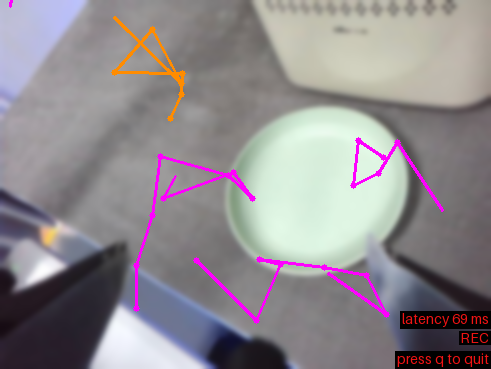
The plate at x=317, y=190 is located 26.4 cm from the end effector's fingertips.
